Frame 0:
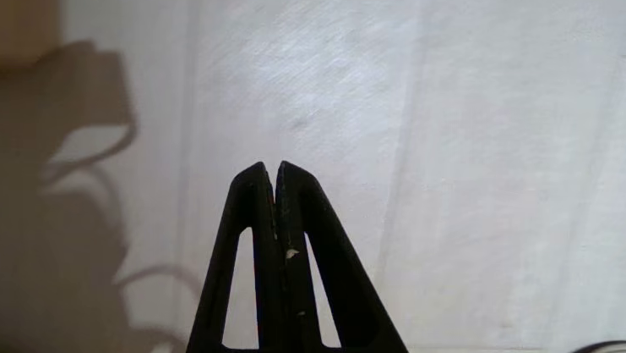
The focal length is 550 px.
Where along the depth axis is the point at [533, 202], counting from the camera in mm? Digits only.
551

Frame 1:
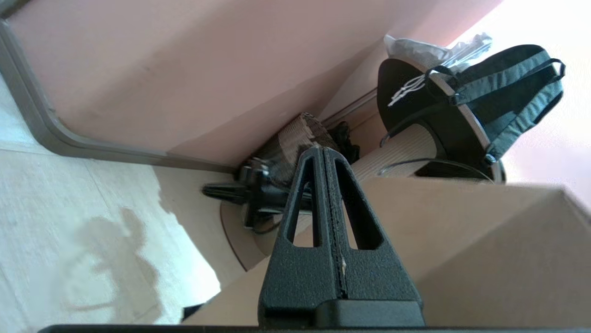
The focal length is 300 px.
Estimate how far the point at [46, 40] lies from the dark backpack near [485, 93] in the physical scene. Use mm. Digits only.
859

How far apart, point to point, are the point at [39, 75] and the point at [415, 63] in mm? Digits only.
791

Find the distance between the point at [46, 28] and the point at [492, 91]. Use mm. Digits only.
886

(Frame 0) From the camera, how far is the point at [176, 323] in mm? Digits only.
513

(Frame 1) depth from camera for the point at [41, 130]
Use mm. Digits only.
484

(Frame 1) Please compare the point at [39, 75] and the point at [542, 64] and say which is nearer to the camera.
point at [39, 75]

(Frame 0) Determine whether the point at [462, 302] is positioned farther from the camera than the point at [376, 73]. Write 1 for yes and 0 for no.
1

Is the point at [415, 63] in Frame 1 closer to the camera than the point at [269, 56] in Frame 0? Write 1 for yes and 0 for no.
0

